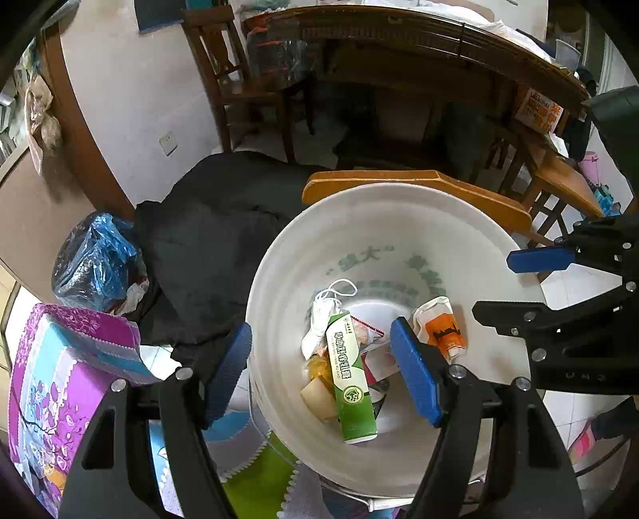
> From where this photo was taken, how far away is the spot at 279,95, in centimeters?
86.9
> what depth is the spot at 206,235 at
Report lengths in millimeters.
675
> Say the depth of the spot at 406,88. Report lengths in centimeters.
46.6
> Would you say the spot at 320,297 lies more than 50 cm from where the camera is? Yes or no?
No.
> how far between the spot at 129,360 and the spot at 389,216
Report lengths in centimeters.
50.7
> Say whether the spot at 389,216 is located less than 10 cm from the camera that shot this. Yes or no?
No.
